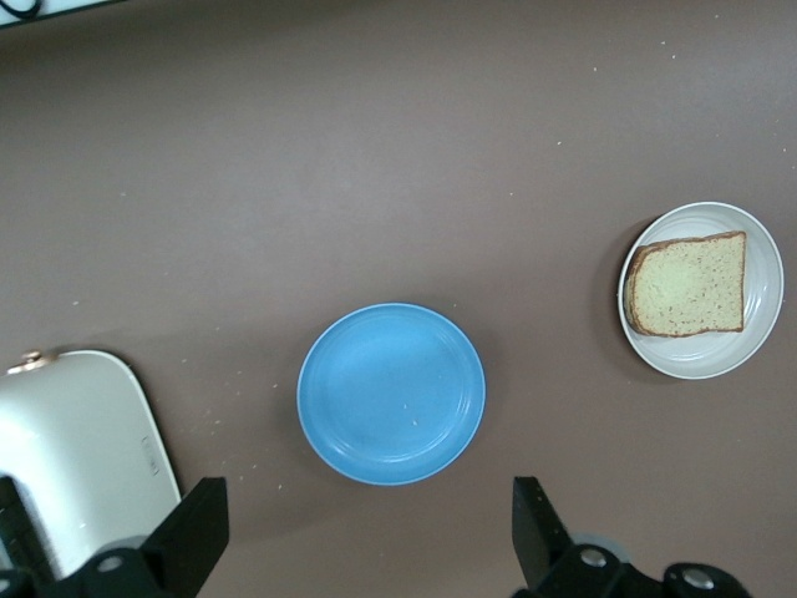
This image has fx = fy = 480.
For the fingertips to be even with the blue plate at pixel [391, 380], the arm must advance 0.354 m.
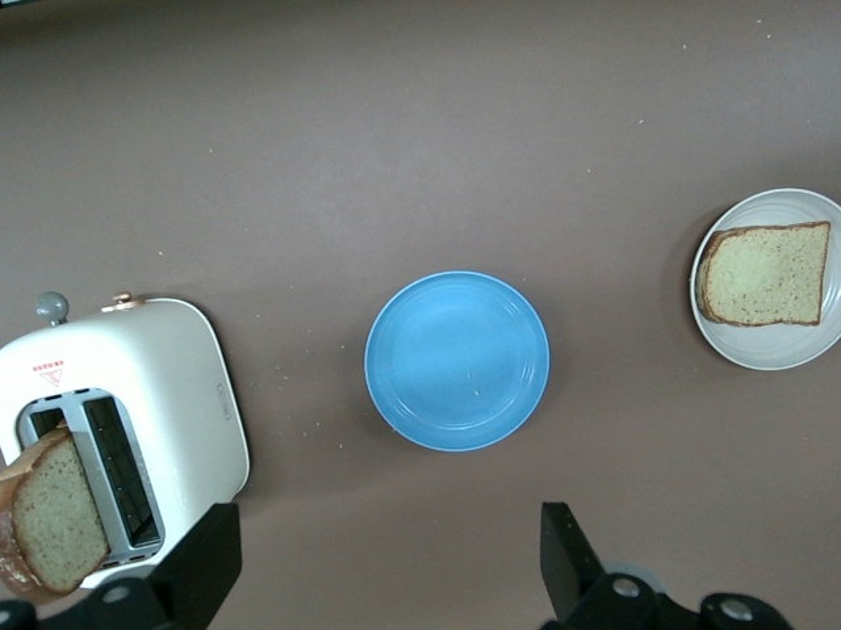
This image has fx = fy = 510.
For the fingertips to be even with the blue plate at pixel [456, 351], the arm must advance 0.396 m.
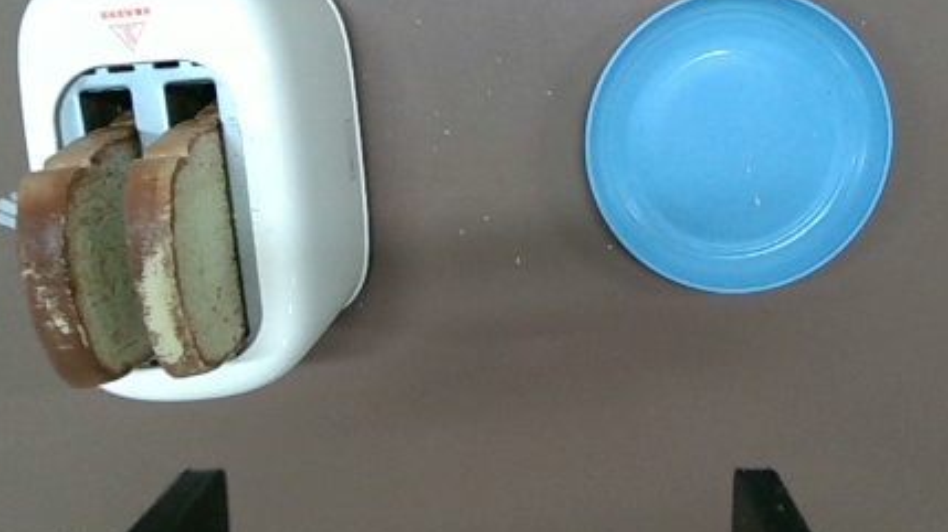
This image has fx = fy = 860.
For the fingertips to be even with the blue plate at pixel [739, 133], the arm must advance 0.406 m.
